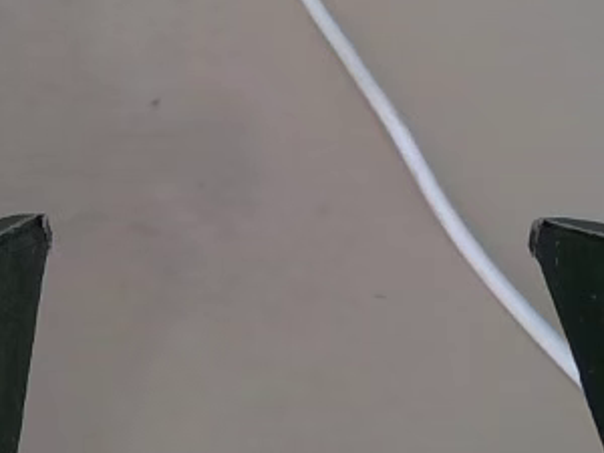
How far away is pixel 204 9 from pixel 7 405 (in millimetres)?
249

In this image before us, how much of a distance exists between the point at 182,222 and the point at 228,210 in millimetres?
17

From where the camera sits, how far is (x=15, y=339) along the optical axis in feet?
0.290

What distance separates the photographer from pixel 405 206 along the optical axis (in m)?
0.296

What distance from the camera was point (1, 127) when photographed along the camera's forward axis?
0.846 ft

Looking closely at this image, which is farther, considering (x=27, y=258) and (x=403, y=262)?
(x=403, y=262)

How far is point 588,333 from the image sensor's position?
0.095 m

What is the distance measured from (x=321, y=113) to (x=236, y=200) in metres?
0.053

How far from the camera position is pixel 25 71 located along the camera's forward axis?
27.1 cm

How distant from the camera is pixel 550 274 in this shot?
0.108 metres

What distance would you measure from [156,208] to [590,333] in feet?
0.619

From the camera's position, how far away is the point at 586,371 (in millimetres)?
96

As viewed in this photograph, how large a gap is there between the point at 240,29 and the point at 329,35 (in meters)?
0.037

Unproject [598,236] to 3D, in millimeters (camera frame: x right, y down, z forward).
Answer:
(33, 1, 93)

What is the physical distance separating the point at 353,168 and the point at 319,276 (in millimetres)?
48

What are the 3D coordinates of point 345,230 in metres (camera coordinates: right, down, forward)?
(0.015, 0.001, 0.284)

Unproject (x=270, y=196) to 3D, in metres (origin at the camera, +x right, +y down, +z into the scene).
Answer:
(-0.011, -0.011, 0.281)

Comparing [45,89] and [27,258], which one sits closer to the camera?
[27,258]

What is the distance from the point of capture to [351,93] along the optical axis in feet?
1.026

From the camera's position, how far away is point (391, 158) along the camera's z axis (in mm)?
304

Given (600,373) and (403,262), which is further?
(403,262)
